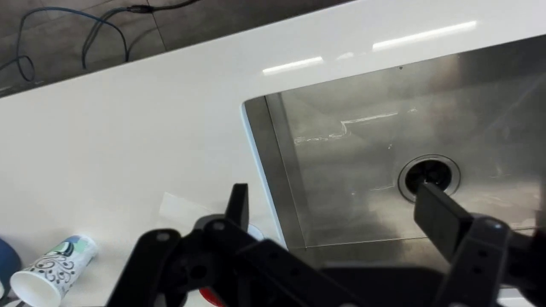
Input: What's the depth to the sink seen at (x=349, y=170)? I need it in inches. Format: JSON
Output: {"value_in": 25.5}
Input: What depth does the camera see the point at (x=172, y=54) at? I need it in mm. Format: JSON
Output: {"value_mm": 422}
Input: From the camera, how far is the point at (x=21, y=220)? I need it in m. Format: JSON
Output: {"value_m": 0.613}
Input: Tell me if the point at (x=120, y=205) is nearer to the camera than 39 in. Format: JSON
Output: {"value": true}
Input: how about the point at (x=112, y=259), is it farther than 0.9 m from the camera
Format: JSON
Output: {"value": false}
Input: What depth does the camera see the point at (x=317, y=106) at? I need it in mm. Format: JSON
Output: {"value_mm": 598}
